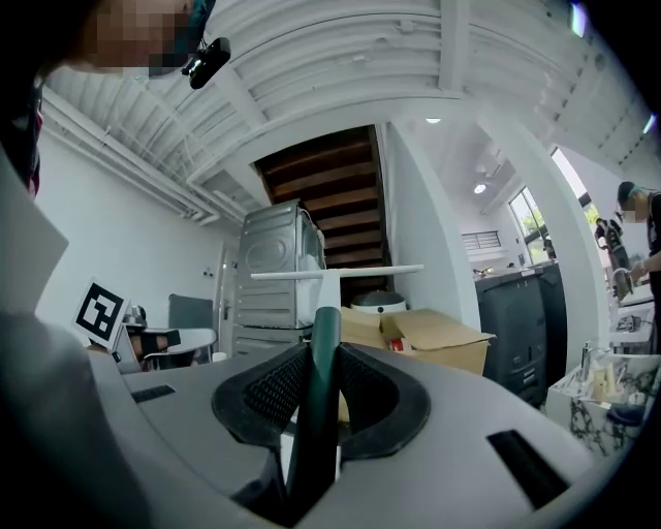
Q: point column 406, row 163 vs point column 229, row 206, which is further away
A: Point column 229, row 206
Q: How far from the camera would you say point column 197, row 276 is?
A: Approximately 1.81 m
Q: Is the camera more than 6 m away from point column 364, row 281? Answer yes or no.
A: No
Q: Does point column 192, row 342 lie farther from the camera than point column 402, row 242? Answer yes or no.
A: No
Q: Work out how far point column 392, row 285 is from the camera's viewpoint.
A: Approximately 2.29 m
